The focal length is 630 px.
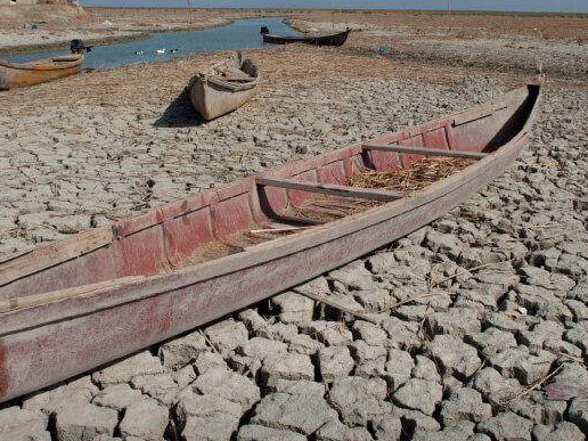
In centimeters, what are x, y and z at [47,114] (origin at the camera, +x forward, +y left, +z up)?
(1060, 411, 177)

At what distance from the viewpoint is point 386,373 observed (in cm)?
343

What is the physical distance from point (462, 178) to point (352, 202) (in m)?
1.05

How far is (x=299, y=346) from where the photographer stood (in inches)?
146

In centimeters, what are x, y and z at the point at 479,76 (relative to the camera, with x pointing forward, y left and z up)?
(1577, -469, 363)

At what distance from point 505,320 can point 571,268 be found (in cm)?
108

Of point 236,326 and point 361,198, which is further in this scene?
point 361,198

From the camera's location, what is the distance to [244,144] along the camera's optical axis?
8.80m

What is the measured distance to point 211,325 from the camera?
3.93 m

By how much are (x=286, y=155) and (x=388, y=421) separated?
5476mm

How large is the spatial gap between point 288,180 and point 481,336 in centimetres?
220

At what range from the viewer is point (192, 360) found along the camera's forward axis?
361cm

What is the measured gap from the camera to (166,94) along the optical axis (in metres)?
12.5

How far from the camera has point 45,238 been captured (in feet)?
17.4

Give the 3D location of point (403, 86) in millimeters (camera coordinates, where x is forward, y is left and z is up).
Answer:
(14054, -2476, 3017)

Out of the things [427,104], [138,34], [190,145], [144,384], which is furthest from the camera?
[138,34]

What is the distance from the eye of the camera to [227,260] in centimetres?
350

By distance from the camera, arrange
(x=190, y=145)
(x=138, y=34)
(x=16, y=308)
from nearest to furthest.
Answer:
(x=16, y=308) → (x=190, y=145) → (x=138, y=34)

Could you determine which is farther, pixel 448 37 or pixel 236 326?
pixel 448 37

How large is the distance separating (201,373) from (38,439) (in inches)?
34.8

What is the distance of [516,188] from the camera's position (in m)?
6.73

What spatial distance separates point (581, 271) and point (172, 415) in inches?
126

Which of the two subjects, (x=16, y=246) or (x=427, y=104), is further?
(x=427, y=104)
